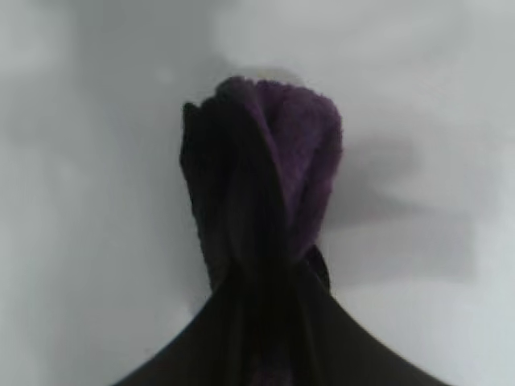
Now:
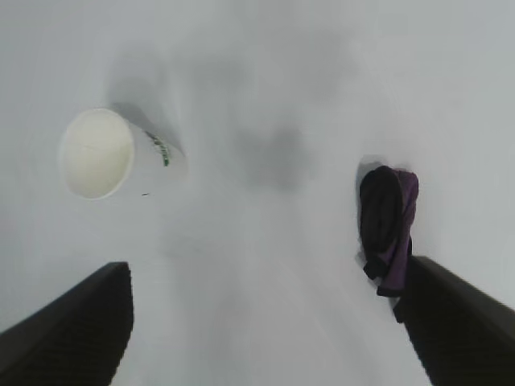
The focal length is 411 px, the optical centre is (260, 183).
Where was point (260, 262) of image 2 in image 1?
out of view
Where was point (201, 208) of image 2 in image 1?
out of view
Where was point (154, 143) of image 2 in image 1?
out of view
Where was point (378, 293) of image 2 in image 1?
out of view
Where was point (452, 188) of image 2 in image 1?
out of view
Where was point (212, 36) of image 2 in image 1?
out of view
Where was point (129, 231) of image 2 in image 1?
out of view
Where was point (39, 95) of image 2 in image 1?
out of view
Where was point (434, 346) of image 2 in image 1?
on the gripper
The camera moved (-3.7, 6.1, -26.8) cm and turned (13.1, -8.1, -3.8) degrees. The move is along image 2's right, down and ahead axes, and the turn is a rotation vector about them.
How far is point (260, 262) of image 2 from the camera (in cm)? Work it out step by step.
Match in image 1: out of view, so can't triangulate
Estimated depth: about 42.0 cm
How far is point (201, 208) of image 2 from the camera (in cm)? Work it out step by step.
Match in image 1: out of view, so can't triangulate
Estimated depth: about 44.7 cm
